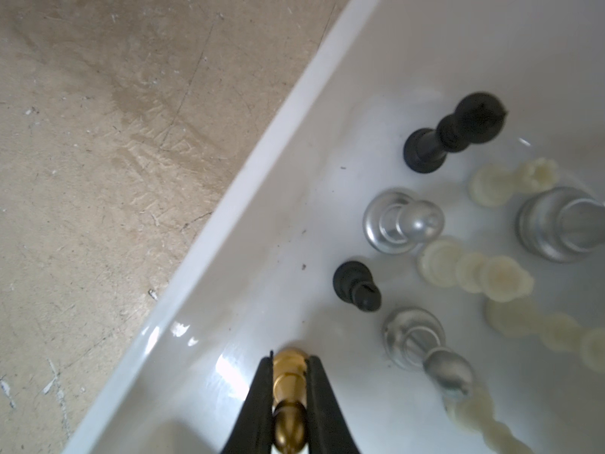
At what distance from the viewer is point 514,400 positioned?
11.9 cm

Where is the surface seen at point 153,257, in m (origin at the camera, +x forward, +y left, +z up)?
(0.121, 0.073, -0.014)

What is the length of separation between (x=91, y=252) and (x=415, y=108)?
168 millimetres

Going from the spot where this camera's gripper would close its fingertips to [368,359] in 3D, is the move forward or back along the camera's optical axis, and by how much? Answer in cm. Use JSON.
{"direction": "forward", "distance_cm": 2.5}

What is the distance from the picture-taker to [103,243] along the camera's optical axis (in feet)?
0.396

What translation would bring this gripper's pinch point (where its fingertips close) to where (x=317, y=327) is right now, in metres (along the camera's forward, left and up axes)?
(0.024, -0.012, 0.007)

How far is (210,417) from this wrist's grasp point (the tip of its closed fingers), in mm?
56

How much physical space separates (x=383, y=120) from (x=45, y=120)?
6.57 inches

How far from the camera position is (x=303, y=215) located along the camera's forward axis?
11.8 cm

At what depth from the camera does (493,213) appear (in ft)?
0.394

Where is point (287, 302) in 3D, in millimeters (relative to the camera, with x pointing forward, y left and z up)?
(119, 7, -33)

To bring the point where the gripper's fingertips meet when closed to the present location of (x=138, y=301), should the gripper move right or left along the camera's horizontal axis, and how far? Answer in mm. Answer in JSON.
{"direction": "left", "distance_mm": 76}

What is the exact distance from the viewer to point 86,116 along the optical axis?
12.1 cm

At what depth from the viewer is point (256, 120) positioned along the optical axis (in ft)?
0.400

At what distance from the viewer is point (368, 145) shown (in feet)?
0.390

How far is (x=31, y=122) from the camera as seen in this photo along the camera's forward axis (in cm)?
12.0

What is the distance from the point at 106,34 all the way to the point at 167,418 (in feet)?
0.578

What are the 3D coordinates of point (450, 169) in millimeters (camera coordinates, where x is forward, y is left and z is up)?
(119, -66, 24)

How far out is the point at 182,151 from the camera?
121 mm

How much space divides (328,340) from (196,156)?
103mm

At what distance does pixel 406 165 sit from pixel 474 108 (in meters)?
0.042

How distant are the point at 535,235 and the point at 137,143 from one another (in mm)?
184
